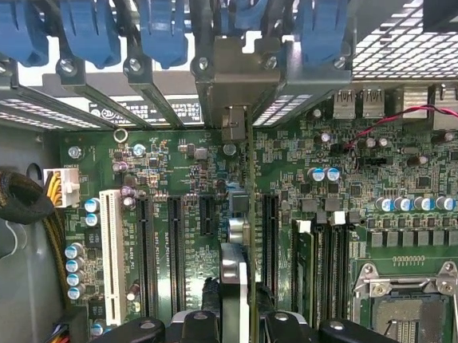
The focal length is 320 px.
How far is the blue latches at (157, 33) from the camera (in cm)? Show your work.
True size ~ 1.2 cm
Opposite edges: (140, 35), (185, 32)
Size in pixels = sqrt((185 - 140)**2 + (35 - 32)**2) = 45 px
Distance = focal length * true size / size in pixels = 320 * 1.2 / 45 = 8.5 cm
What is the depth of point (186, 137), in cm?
20.3
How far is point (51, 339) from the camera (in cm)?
18.1
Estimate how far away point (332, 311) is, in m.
0.212
